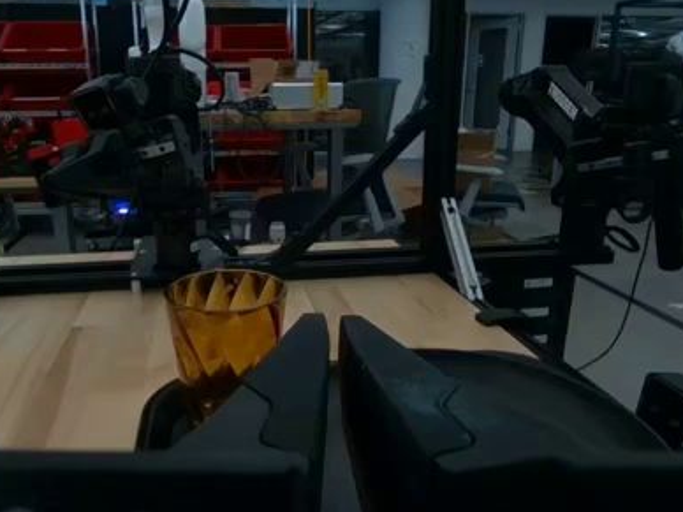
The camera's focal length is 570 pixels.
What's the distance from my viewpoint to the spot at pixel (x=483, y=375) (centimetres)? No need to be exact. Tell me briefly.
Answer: From the lens, the spot at pixel (x=483, y=375) is about 48 cm away.
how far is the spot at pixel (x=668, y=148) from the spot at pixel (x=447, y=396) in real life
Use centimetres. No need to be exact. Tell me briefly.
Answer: From the spot at pixel (x=447, y=396) to the spot at pixel (x=668, y=148) it is 74 cm.
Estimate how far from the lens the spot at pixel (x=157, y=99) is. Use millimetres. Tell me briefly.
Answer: Along the camera's viewing axis, the spot at pixel (x=157, y=99) is 573 mm out.
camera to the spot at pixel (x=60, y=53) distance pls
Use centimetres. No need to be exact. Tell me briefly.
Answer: The camera sees the spot at pixel (x=60, y=53) at a depth of 333 cm.
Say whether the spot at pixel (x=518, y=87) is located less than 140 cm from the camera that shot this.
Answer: Yes
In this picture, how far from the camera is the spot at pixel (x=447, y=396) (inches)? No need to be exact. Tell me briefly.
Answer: The distance between the lens and the spot at pixel (x=447, y=396) is 3 in.
